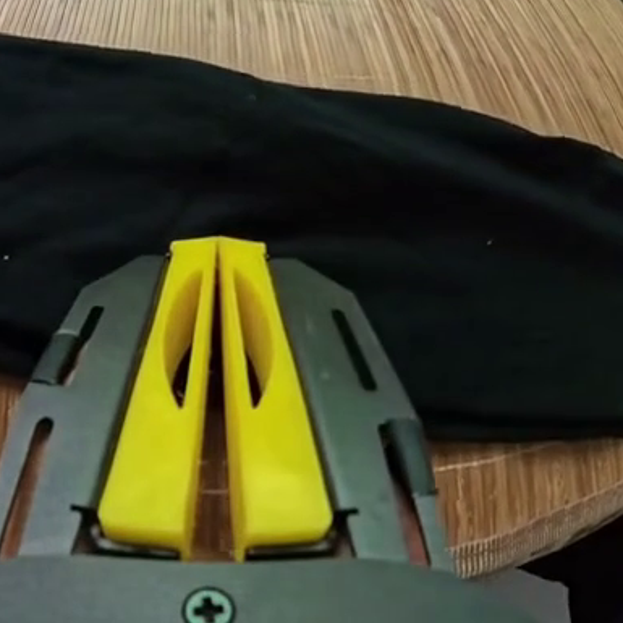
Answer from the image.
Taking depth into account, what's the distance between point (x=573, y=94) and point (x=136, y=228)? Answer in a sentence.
It's about 46.0 cm.

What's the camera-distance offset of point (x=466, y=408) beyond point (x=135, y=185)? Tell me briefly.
Roughly 3.0 cm farther from the camera.

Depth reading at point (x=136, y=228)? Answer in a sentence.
Its depth is about 18.7 cm.

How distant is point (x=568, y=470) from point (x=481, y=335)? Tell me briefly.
About 11.0 cm.

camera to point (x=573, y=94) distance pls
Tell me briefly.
Somewhere near 41.1 cm.

